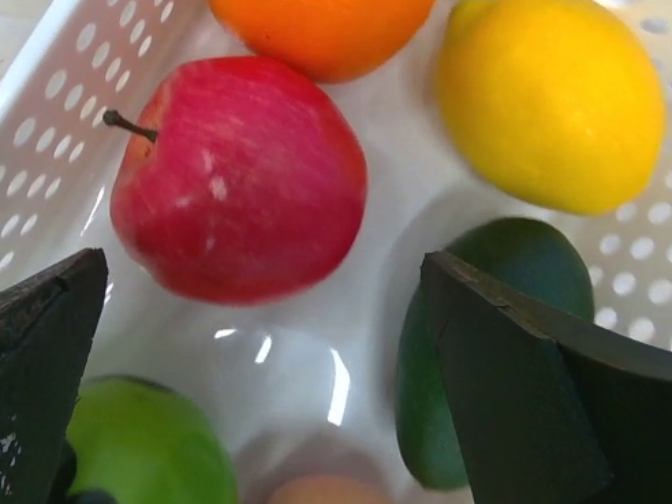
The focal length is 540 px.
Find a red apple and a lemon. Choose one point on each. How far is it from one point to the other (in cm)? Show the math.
Red apple: at (242, 182), depth: about 14.1 cm
Lemon: at (548, 92), depth: about 16.4 cm
Offset in the image plane: about 9.7 cm
Depth offset = 16.4 - 14.1 = 2.3 cm
Distance = sqrt(offset in the image plane^2 + depth offset^2) = sqrt(9.7^2 + 2.3^2) = 10.0 cm
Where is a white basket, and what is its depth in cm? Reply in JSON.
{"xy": [291, 376], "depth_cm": 21.3}
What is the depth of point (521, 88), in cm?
16.7
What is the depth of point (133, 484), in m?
0.136
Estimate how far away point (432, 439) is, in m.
0.180
